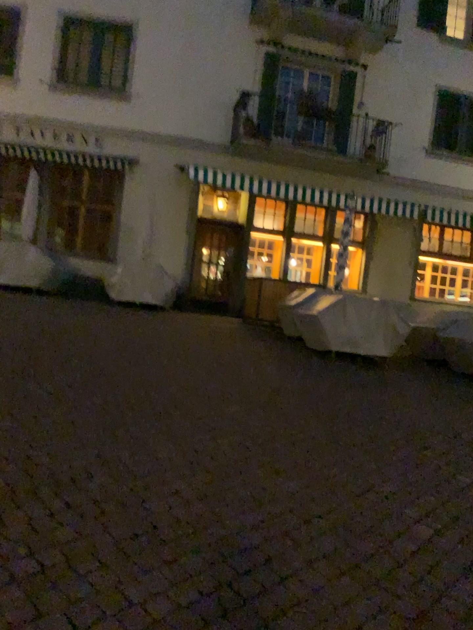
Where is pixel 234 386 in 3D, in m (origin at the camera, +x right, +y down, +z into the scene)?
(-0.01, 0.71, 4.75)

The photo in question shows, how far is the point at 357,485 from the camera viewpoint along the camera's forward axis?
304 cm

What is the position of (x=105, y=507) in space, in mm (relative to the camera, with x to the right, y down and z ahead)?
(-596, 915, 2410)

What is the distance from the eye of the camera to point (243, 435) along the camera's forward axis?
3.62 metres

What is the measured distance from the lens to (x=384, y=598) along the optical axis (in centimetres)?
200

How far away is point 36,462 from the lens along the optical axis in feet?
9.03

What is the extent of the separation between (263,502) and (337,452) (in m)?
1.04

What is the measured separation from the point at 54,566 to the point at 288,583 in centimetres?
87

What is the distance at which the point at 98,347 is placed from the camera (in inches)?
195

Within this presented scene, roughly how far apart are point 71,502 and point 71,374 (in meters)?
1.79

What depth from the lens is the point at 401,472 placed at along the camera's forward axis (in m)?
3.32

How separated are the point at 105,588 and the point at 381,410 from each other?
3.47 meters

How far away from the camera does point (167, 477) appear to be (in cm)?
279

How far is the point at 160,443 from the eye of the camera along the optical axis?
3227mm

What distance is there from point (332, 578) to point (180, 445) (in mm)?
1390

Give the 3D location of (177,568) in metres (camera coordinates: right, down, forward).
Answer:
(-0.22, 1.00, 2.01)

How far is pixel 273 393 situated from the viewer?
190 inches
